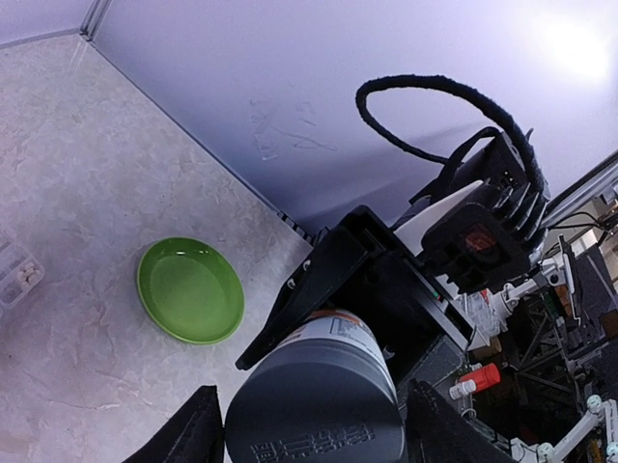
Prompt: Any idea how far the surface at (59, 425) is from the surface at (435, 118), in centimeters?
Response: About 69.8 centimeters

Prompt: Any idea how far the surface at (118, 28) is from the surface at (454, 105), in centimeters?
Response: About 72.9 centimeters

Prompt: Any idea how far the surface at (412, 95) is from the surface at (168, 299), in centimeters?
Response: About 51.3 centimeters

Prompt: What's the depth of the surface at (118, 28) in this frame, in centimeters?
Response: About 58.7 centimeters

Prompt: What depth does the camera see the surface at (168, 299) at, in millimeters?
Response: About 386 millimeters

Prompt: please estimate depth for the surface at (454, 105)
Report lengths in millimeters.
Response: About 550 millimeters

